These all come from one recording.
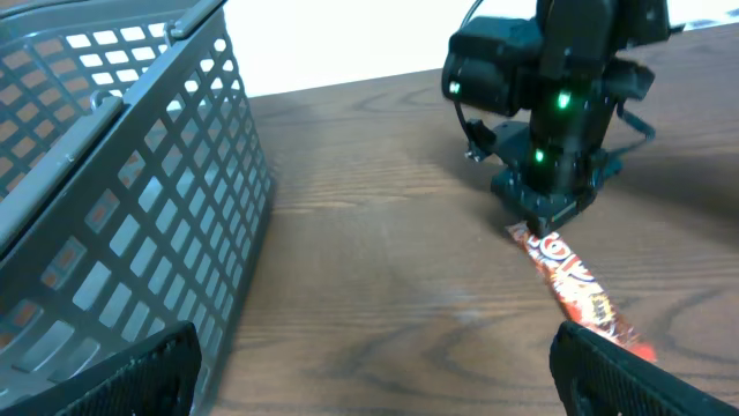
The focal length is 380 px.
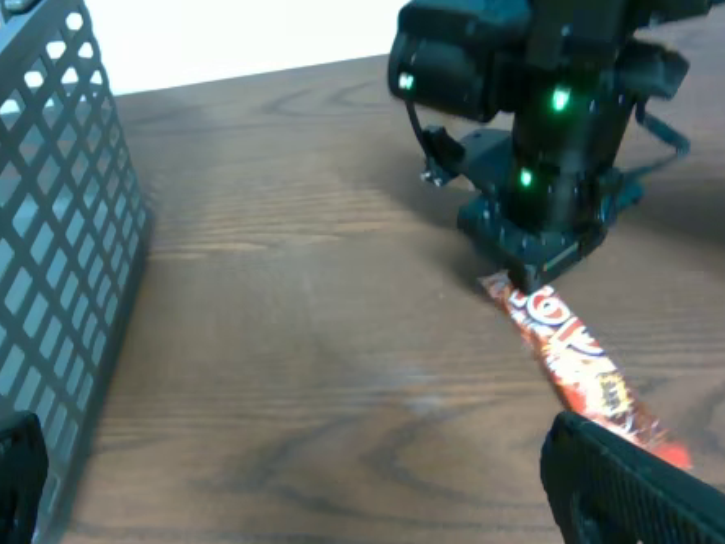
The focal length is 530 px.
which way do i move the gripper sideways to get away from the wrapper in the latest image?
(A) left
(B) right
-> (A)
